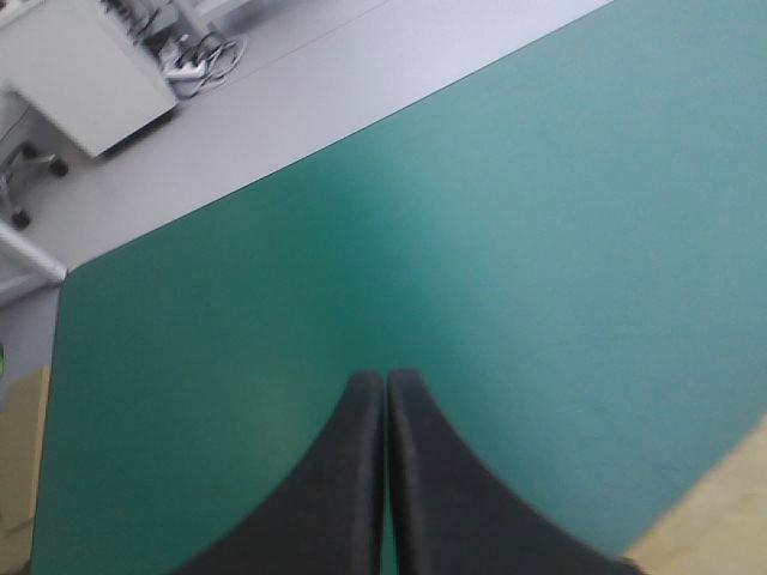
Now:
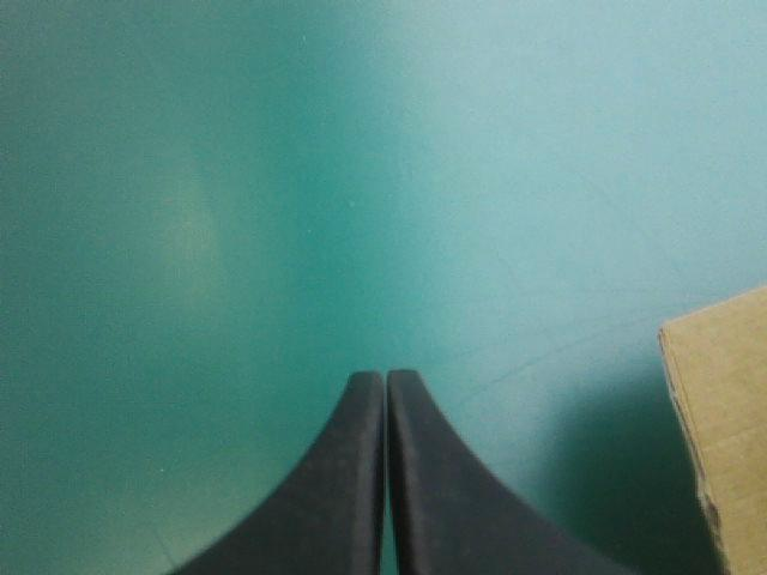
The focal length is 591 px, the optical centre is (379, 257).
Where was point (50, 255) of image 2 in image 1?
[120, 424]
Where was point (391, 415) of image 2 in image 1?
on the gripper
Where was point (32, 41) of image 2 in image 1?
[100, 291]
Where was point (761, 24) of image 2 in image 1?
[541, 153]
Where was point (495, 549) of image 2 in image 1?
on the gripper
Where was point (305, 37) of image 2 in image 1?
[262, 241]
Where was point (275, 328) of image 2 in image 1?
[261, 435]
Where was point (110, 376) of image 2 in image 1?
[162, 494]
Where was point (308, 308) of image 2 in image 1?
[280, 415]
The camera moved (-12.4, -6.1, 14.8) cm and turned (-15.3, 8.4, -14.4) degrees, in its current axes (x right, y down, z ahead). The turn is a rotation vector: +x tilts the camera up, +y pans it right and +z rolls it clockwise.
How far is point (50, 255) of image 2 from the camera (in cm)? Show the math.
Match in image 1: (120, 424)
Lens distortion: small
Corrected for the turn = (120, 424) rotated by (15.3, -8.4, 14.4) degrees = (1, 186)
Parallax in y = 186 - 255 = -69 px
Pixels from centre = 186 - 257 = -71 px
Depth = (focal length * move down - pixels from centre * move ahead) / parallax = (591 * (-6.1) - (-71) * 14.8) / (-69) = (-3605.1 - (-1050.8)) / (-69) = -2554.3 / (-69) = 37.0 cm
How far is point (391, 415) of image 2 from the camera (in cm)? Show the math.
Match in image 1: it moves with the camera, so can't triangulate
Depth ~ 9.8 cm
